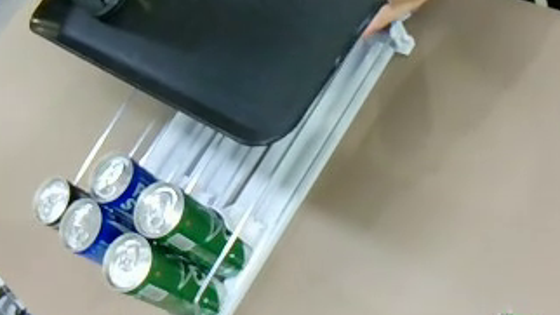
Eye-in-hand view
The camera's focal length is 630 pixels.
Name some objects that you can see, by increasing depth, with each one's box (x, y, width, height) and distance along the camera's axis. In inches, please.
- green soda can: [134, 183, 115, 95], 20.6 in
- blue soda can: [59, 198, 70, 67], 21.6 in
- blue soda can: [90, 155, 67, 66], 22.0 in
- silver can: [33, 178, 54, 50], 23.7 in

